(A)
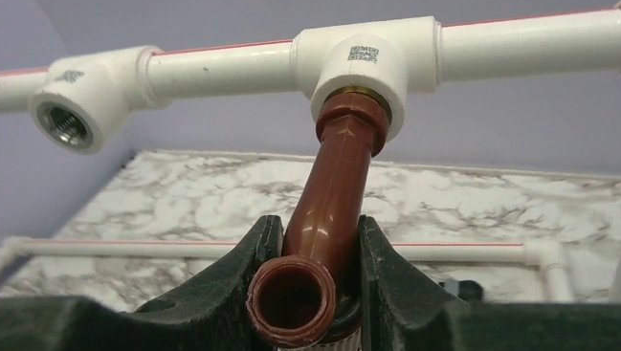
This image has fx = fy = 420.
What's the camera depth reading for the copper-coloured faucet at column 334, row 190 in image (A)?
Roughly 13 centimeters.
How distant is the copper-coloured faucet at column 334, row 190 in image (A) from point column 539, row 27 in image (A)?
Roughly 11 centimeters.
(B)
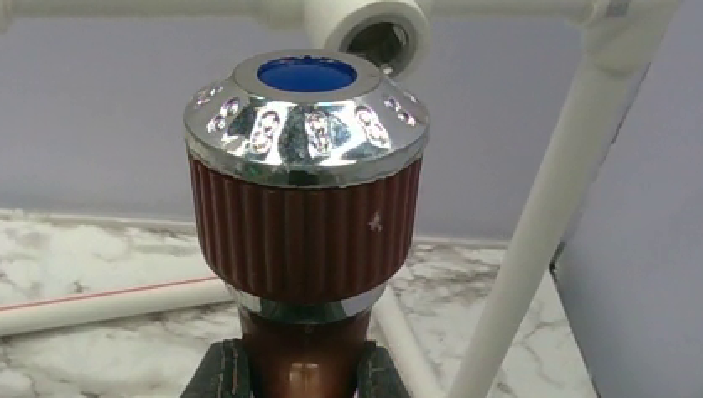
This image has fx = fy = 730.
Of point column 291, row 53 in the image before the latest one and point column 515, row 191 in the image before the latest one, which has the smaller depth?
Point column 291, row 53 in the image before the latest one.
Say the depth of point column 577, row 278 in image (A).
Roughly 48 centimeters.
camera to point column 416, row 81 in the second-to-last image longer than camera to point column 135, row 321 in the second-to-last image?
Yes.
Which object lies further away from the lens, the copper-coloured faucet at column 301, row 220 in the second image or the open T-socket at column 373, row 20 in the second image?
The open T-socket.
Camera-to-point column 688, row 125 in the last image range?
Roughly 61 centimeters.
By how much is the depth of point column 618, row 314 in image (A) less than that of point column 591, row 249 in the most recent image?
71 centimeters.
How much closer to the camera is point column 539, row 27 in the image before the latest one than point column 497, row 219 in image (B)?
61 centimeters.
